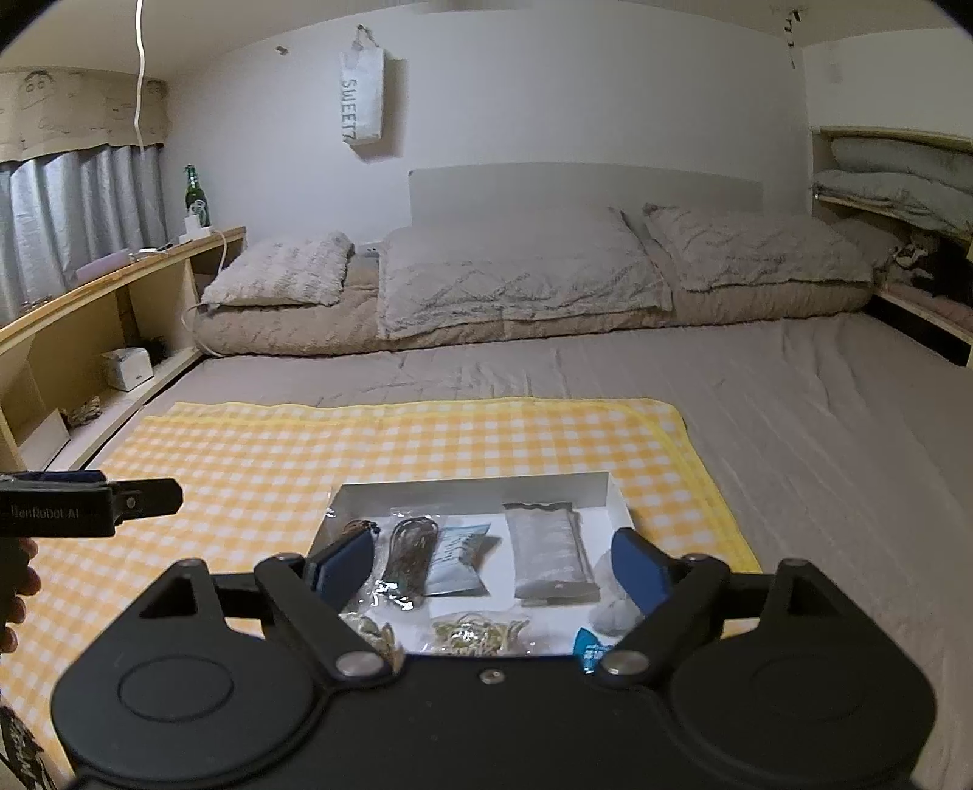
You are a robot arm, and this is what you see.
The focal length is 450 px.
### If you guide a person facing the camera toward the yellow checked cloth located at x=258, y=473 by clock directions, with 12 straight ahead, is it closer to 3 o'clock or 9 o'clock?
3 o'clock.

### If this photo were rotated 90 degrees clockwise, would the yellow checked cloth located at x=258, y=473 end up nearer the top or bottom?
Top.

